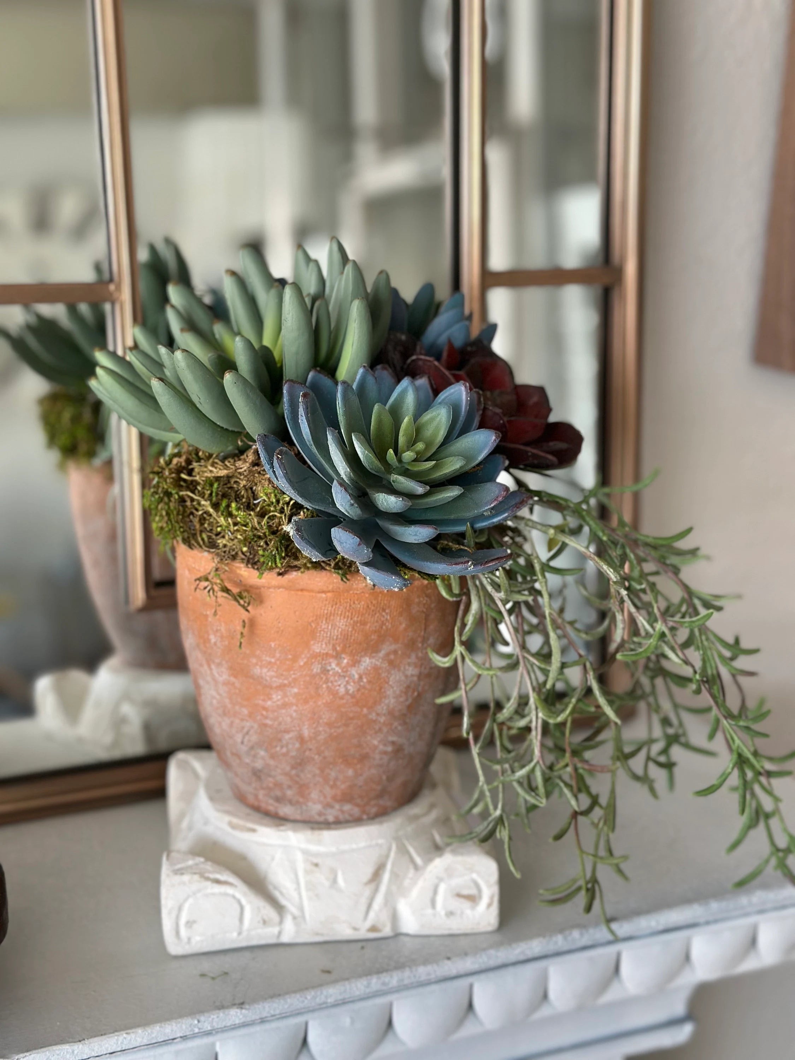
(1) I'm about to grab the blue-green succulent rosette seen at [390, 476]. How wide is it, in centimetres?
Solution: Around 11.1 centimetres.
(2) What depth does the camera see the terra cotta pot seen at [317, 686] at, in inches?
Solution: Around 27.4 inches.
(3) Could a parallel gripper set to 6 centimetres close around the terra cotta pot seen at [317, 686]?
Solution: No.
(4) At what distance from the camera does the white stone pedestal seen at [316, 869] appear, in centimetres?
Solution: Around 72.5 centimetres.
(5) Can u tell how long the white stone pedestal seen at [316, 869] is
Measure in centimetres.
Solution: Around 16.2 centimetres.
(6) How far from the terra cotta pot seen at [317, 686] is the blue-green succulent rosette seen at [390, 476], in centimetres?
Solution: Around 11.4 centimetres.
